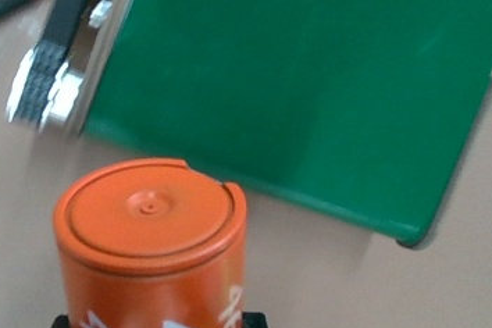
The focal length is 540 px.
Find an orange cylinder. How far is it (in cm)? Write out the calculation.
Pixel: (149, 230)
Endpoints: (68, 312), (241, 312)
Size in pixels = 241 - 68 = 173 px
Real size: about 4.1 cm
Depth = focal length * real size / size in pixels = 540 * 4.1 / 173 = 12.8 cm
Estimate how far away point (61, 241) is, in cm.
11.8
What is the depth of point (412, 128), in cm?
21.9
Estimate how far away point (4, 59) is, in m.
0.251
